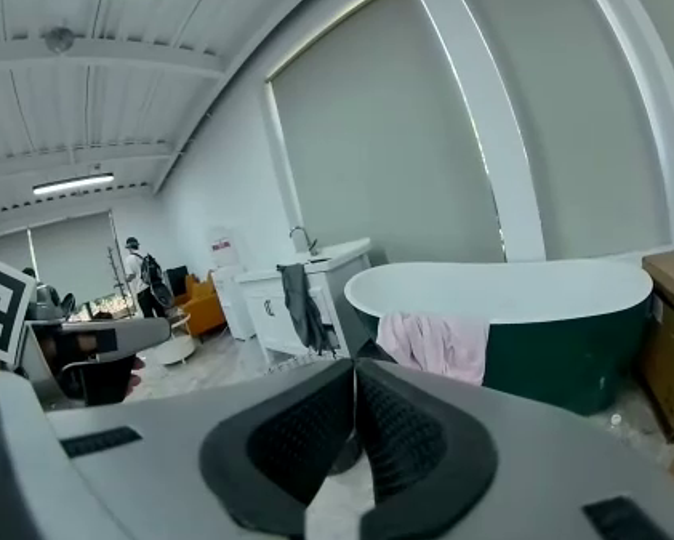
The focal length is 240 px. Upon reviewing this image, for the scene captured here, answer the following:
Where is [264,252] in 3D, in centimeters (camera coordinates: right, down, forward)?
(-73.8, -17.3, 244.2)

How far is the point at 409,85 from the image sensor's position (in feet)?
4.058

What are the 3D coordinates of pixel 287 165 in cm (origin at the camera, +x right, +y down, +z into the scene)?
(-46.6, -94.5, 208.4)

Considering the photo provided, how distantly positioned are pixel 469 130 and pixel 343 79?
3.343ft

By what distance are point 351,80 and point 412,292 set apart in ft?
5.039

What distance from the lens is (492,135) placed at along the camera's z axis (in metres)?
0.948

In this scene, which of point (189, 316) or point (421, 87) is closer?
point (421, 87)

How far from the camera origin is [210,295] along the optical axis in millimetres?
3139

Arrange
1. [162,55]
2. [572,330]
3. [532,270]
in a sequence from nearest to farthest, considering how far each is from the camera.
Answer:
[572,330] → [532,270] → [162,55]

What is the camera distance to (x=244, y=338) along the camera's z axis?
2726mm

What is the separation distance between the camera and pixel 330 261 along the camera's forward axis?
1.282 metres

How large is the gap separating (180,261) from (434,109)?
17.281 feet

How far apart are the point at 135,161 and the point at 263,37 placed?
10.307ft

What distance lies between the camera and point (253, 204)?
2.340 meters

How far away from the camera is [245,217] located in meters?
2.502

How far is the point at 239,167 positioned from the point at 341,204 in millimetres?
1311

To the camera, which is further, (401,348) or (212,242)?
(212,242)

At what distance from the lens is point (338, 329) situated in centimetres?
136.2

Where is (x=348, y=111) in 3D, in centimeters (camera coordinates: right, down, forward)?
(6.8, -115.6, 155.4)

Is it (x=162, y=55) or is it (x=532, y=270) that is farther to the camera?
(x=162, y=55)

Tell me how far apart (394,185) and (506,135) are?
0.767 meters

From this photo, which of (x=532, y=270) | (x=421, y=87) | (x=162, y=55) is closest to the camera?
(x=532, y=270)

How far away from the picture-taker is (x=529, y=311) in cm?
100.1
